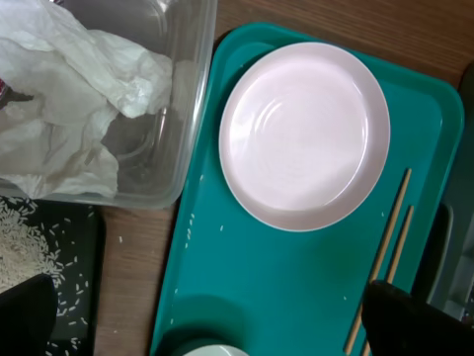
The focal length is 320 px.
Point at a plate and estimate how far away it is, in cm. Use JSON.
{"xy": [305, 129], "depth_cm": 33.2}
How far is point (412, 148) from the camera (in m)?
0.369
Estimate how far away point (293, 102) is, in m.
0.323
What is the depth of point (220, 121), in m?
0.298
